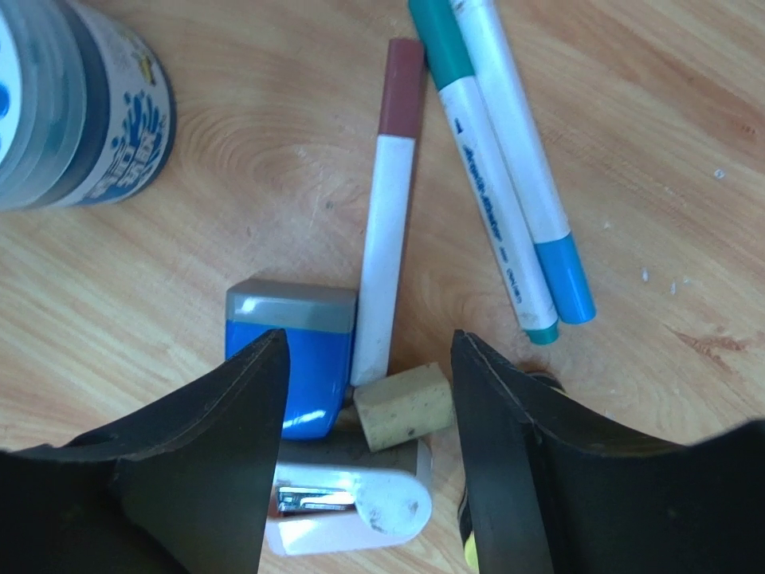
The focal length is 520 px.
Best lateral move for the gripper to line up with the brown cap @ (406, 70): right.
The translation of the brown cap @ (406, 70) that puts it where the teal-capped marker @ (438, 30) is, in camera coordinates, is 0.9 cm right, 1.0 cm up and 0.7 cm back.
